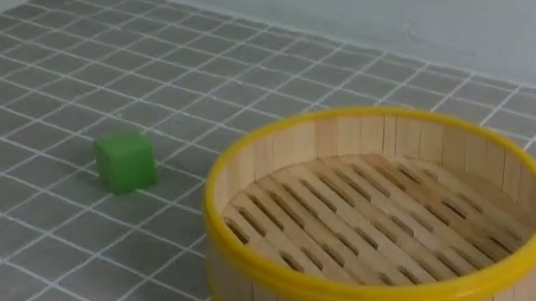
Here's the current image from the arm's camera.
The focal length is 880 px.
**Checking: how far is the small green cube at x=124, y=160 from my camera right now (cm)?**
Roughly 66.9 cm

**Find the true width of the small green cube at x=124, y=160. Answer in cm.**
Roughly 4.7 cm

